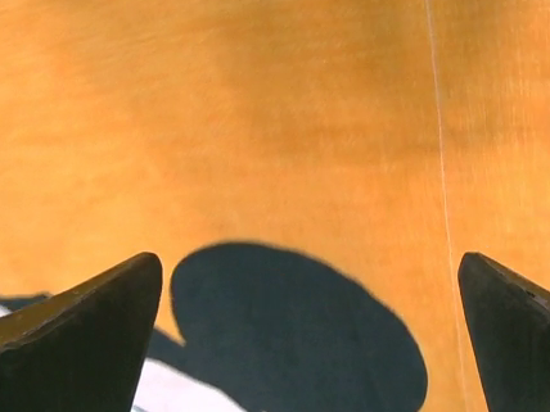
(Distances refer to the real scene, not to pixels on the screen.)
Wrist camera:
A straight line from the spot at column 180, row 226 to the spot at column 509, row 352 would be 6.4 inches long.
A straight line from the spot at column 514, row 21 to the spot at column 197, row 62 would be 4.3 inches long.
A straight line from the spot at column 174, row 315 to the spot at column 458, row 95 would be 7.6 inches long.
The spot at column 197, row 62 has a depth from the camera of 7.3 inches.
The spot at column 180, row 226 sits 9.4 inches from the camera.
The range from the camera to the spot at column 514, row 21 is 5.8 inches.
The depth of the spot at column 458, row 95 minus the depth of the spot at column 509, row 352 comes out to 2.2 inches.
